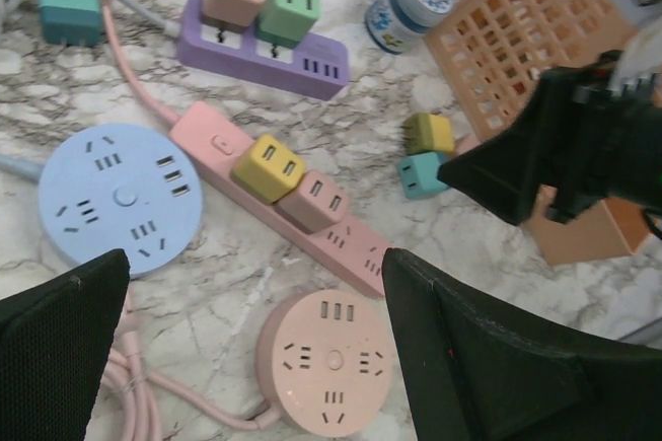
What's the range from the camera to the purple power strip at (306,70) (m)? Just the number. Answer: 0.40
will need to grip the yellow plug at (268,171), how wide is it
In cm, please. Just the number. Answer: 4
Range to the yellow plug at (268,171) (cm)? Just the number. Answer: 30
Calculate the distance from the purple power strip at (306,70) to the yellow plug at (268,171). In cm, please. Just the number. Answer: 14
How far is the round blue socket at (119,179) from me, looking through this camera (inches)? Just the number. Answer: 12
